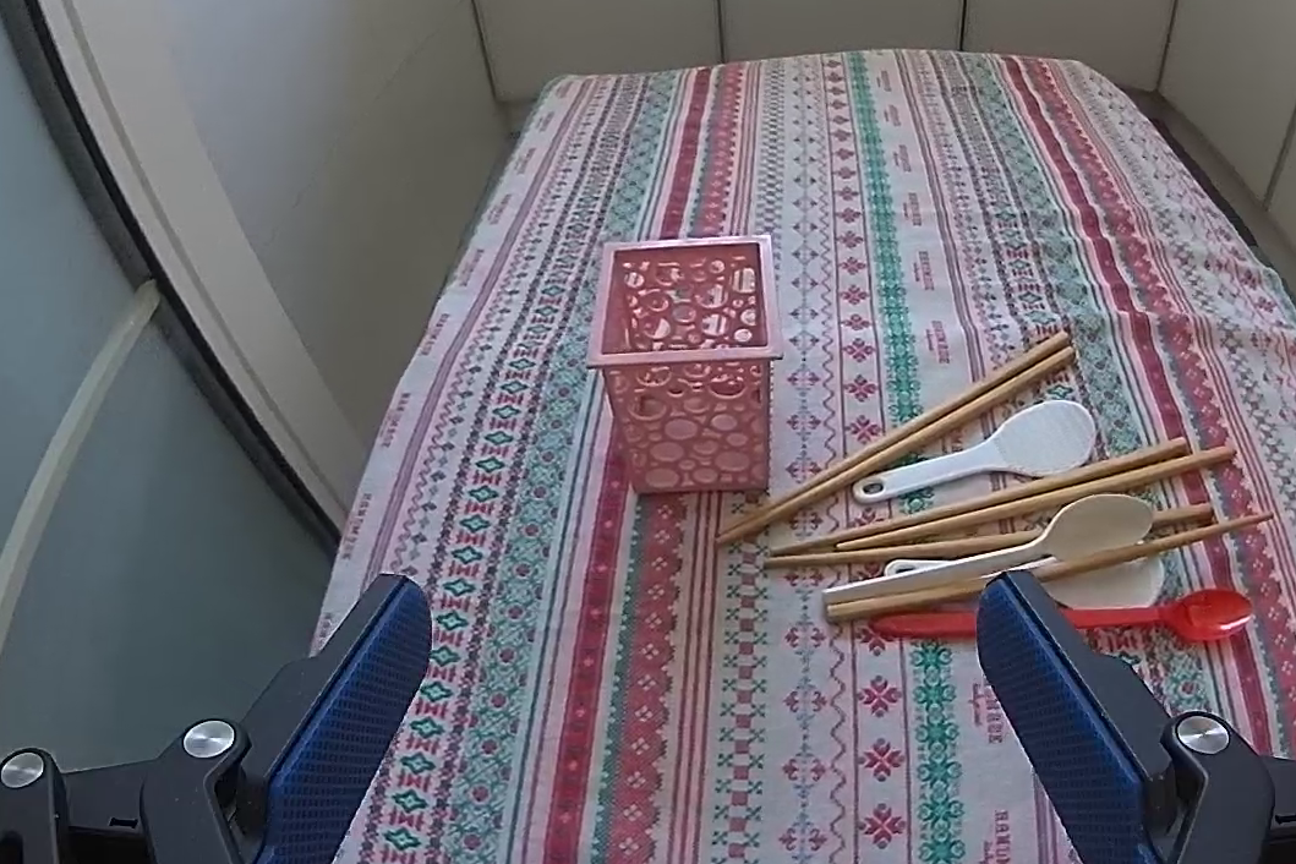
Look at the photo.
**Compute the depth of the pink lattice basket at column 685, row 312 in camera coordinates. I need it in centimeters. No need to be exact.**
37

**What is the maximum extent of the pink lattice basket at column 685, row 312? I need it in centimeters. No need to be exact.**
12

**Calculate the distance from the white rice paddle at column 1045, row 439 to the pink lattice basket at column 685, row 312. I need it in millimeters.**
201

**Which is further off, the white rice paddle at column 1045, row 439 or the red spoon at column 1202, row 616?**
white rice paddle

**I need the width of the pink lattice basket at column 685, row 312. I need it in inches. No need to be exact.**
3

